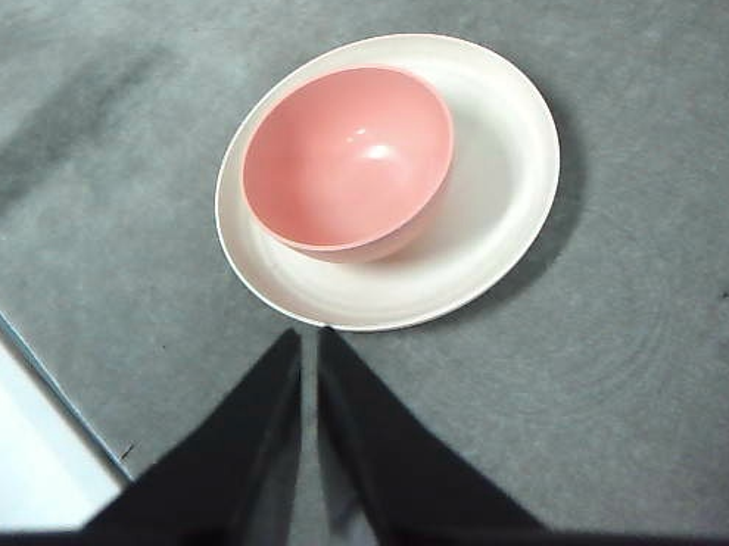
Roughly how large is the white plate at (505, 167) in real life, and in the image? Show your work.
Physical span ≈ 20.2 cm
Edge pixels: (216, 225), (556, 140)
Span in the image = √((556 − 216)² + (225 − 140)²) = 350 px
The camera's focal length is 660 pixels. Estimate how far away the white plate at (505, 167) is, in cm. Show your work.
Distance = focal length × physical span ÷ span in the image = 660 × 20.2 ÷ 350 = 38.1 cm
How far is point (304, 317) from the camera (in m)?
0.358
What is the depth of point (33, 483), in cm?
37.7
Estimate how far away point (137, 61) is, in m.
0.548
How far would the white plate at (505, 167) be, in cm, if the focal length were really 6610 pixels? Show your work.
Distance = focal length × physical span ÷ span in the image = 6610 × 20.2 ÷ 350 = 381.5 cm
